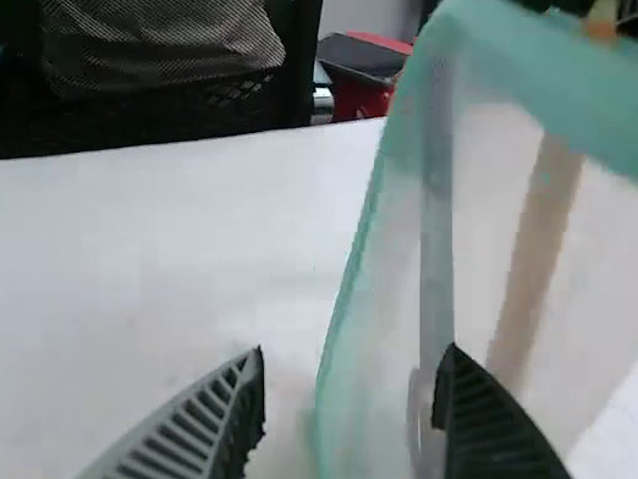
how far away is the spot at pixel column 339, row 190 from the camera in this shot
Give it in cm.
42.0 centimeters
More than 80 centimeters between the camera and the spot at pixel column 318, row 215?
nope
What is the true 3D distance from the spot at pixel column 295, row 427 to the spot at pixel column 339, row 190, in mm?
198 millimeters
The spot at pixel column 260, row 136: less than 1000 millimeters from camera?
yep
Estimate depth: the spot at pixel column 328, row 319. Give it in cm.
32.6 centimeters
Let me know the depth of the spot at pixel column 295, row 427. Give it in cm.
27.5 centimeters
